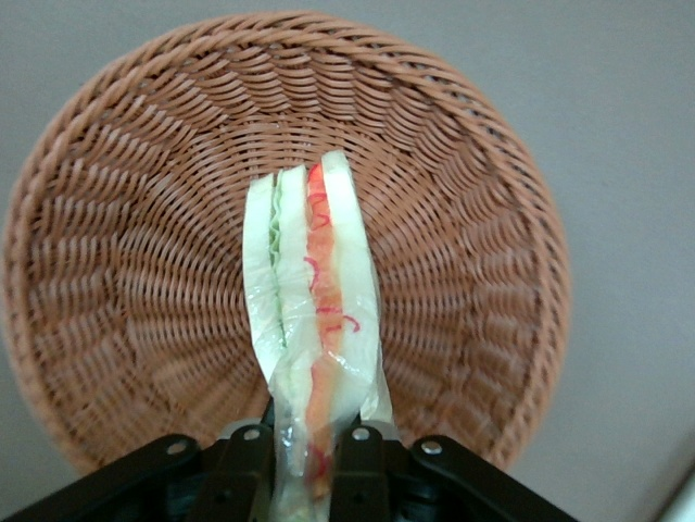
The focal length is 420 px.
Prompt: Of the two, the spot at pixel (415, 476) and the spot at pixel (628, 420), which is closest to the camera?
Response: spot at pixel (415, 476)

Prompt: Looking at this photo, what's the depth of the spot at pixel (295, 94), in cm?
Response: 22.5

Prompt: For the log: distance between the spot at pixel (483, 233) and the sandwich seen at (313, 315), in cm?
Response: 12.2

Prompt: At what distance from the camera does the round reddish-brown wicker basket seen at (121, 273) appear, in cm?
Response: 25.8

